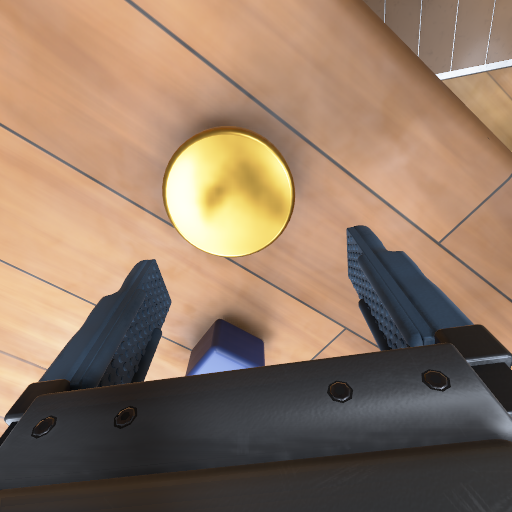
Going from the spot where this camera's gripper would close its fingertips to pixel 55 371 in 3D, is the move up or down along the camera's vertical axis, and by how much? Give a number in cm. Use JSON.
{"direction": "down", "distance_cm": 2.9}

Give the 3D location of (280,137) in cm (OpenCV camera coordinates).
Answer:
(1.8, -8.9, 22.4)

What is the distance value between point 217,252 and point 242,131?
86 mm

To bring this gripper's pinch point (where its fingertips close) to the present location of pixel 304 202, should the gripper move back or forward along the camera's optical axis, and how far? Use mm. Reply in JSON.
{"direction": "forward", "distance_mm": 95}

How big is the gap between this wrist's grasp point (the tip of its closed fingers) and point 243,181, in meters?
0.071

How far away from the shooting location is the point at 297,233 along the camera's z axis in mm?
262

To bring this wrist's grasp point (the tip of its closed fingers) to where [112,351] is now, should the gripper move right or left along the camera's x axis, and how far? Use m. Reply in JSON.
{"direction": "left", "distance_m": 0.046}

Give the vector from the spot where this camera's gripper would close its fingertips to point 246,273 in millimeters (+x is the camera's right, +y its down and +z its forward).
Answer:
(-8, 11, 128)

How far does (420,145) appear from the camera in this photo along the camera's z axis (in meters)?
0.228

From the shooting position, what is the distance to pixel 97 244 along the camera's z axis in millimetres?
266

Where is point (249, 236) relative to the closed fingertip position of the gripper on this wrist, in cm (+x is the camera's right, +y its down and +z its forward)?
(-0.3, -2.0, 6.4)

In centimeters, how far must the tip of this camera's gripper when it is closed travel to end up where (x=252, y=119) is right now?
12.4

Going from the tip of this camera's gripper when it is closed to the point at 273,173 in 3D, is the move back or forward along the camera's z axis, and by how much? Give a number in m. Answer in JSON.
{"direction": "forward", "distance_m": 0.042}

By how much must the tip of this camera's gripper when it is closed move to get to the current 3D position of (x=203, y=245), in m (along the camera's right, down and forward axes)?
(-0.037, -0.013, 0.067)

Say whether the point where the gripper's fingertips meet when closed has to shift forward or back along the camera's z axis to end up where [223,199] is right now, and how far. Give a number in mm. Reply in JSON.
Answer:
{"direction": "forward", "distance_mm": 50}

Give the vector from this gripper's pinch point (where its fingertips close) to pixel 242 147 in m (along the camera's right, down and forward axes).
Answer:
(-0.007, -0.074, 0.034)

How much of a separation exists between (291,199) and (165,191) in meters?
0.085

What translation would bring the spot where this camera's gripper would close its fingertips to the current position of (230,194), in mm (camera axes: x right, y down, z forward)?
(-16, -47, 49)

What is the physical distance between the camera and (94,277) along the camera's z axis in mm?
282

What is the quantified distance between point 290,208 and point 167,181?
0.085m
